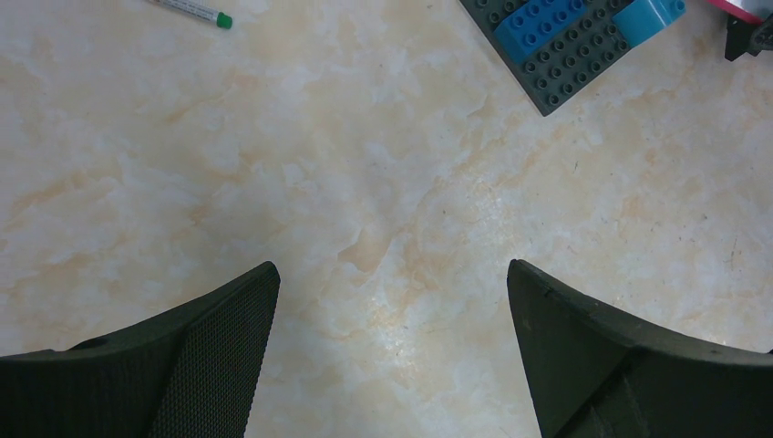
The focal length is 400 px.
Input: Would pushing the green marker cap at <223, 20> to the left, as seen from the camera, move it toward the blue brick at <543, 27>?
Output: no
Input: After rotating the picture a whole turn, is the green marker cap at <223, 20> on the right or left of the blue brick at <543, 27>?
Output: left
